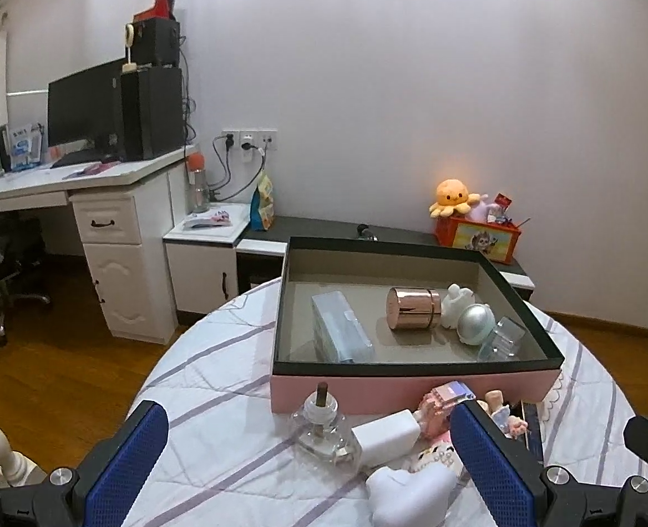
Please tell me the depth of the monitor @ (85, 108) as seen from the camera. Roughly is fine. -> 47 in
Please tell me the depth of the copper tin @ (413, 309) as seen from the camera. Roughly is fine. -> 14 in
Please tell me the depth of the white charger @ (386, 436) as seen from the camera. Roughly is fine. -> 9 in
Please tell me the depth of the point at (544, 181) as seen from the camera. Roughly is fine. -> 53 in
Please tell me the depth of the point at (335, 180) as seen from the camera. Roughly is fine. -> 57 in
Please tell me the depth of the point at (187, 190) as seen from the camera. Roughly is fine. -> 54 in
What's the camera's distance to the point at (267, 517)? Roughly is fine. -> 7 in
